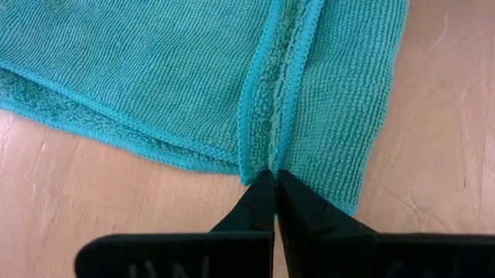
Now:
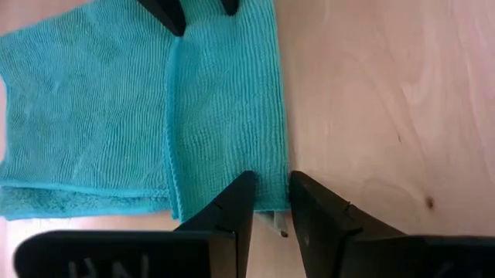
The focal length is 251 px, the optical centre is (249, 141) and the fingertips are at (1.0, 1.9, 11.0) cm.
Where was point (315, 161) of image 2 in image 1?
[377, 171]
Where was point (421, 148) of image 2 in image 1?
[480, 199]
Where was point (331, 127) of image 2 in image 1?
[403, 146]
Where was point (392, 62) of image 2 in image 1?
[485, 112]
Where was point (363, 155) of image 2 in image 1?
[425, 184]
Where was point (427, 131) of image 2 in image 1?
[491, 187]
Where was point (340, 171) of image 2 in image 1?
[398, 189]
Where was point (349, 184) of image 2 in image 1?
[402, 204]
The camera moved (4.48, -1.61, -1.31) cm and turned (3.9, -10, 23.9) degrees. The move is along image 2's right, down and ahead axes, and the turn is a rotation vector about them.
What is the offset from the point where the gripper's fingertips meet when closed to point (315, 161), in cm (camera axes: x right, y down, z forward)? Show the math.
In image 1: (377, 171)
Lens distortion: small
Without the rotation = (377, 171) rotated by (-3.9, 10, -23.9) degrees = (443, 121)
Disparity in x = 443 - 315 = 128 px
Pixels from centre = 443 - 249 = 194 px
Depth = (focal length * move right - pixels from centre * move ahead) / disparity = (251 * 4.48 - 194 * (-1.31)) / 128 = (1124.48 - (-254.14)) / 128 = 1378.62 / 128 = 10.8 cm
Right of the camera = (x - centre x) * depth / focal length = (315 - 249) * 10.8 / 251 = 2.8 cm
Down from the camera = (y - centre y) * depth / focal length = (161 - 141) * 10.8 / 251 = 0.9 cm
From the fingertips = (right, down, depth) - fingertips = (2.8, 0.9, 10.8) - (1.0, 1.9, 11.0) = (1.8, -1.0, -0.2) cm
Between the fingers? maybe
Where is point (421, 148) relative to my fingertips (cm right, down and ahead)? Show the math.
In image 1: (480, 199)
Lens distortion: small
Without the rotation = (480, 199) rotated by (-3.9, 10, -23.9) degrees = (588, 99)
Disparity in x = 588 - 421 = 167 px
Pixels from centre = 588 - 249 = 339 px
Depth = (focal length * move right - pixels from centre * move ahead) / disparity = (251 * 4.48 - 339 * (-1.31)) / 167 = (1124.48 - (-444.09)) / 167 = 1568.57 / 167 = 9.4 cm
Right of the camera = (x - centre x) * depth / focal length = (421 - 249) * 9.4 / 251 = 6.4 cm
Down from the camera = (y - centre y) * depth / focal length = (148 - 141) * 9.4 / 251 = 0.3 cm
From the fingertips = (right, down, depth) - fingertips = (6.4, 0.3, 9.4) - (1.0, 1.9, 11.0) = (5.4, -1.6, -1.6) cm
Between the fingers? no
